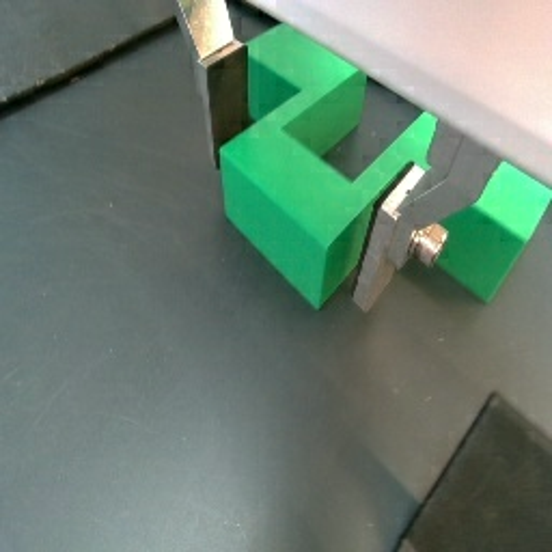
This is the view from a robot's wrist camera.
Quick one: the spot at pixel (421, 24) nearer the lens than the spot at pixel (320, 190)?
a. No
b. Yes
b. Yes

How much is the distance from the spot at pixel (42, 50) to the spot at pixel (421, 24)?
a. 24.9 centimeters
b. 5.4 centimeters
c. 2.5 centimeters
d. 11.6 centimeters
a. 24.9 centimeters

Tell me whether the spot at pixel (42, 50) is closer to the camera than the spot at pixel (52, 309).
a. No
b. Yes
a. No

